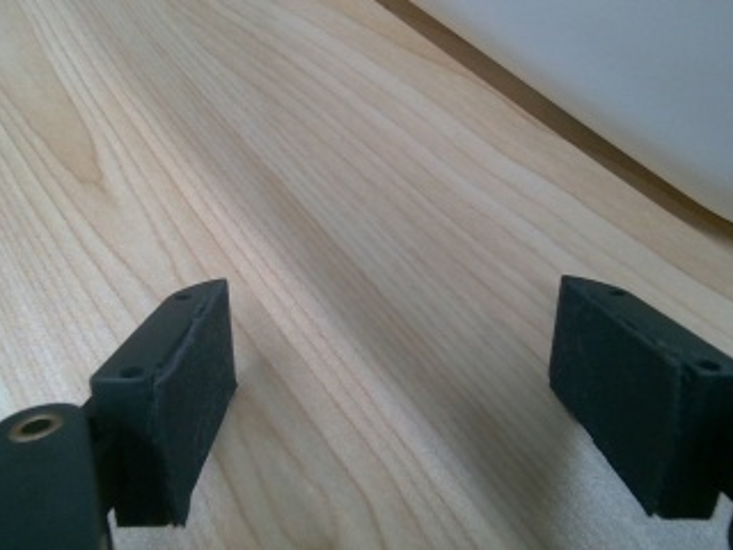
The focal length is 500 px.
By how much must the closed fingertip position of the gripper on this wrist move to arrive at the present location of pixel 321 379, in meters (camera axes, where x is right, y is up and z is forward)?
(-0.015, -0.015, -0.008)

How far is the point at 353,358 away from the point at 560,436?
0.044 metres

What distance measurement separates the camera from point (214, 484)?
0.094m

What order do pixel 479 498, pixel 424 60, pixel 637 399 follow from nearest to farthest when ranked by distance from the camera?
1. pixel 637 399
2. pixel 479 498
3. pixel 424 60

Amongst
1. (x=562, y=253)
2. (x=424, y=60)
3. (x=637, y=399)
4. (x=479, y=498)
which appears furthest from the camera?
(x=424, y=60)

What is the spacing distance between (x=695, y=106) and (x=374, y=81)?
0.085 m

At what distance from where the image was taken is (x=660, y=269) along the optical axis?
0.121 meters

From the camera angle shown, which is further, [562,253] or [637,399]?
[562,253]

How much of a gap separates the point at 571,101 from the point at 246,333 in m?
0.100

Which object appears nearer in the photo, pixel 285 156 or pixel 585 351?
pixel 585 351

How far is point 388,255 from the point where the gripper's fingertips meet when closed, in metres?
0.014

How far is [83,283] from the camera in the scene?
0.376 ft

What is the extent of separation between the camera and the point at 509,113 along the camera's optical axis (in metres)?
0.146

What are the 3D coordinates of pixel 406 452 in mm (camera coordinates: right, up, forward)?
(8, -35, 98)

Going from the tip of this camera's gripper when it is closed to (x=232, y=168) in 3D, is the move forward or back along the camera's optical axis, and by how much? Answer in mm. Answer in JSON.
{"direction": "forward", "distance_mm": 21}

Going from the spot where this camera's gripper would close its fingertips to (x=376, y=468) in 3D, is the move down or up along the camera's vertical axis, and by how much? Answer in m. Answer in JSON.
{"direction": "down", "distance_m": 0.031}

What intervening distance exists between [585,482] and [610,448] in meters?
0.023

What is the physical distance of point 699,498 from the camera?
68 millimetres

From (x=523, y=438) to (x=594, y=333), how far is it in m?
0.030

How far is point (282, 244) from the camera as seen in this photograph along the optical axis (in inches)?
4.78

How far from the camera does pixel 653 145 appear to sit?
0.119 m

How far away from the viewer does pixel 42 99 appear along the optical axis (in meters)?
0.146

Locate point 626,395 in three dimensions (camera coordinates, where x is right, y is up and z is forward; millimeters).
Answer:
(38, -18, 74)

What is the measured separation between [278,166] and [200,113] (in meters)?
0.032

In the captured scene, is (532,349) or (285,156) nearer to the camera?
(532,349)

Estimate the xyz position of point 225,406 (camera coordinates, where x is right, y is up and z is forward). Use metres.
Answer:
(-0.027, -0.025, 0.095)

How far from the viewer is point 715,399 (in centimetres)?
6.4
